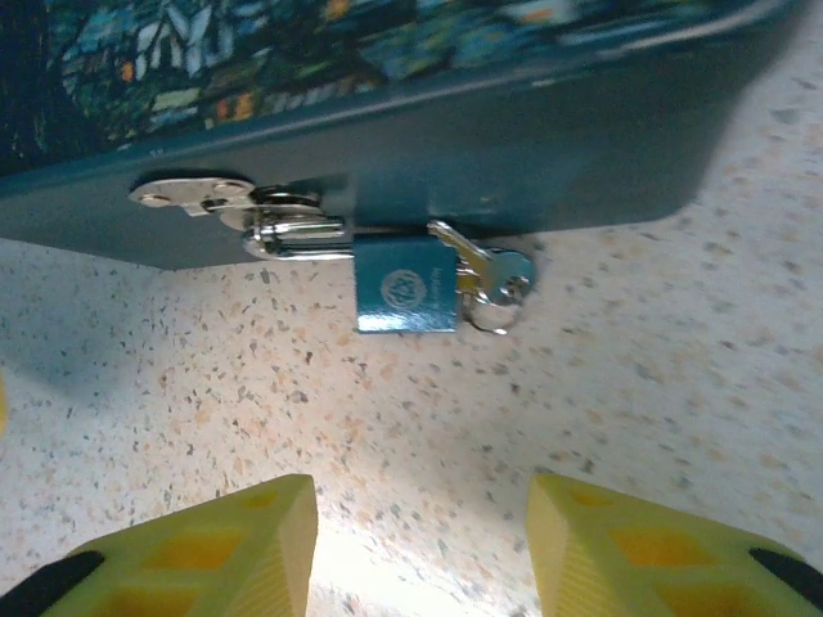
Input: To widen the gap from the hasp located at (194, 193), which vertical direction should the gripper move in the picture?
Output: down
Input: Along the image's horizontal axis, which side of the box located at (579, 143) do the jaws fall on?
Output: left
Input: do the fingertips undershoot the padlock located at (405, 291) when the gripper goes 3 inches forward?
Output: no
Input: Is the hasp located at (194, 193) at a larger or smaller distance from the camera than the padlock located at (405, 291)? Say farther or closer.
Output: closer
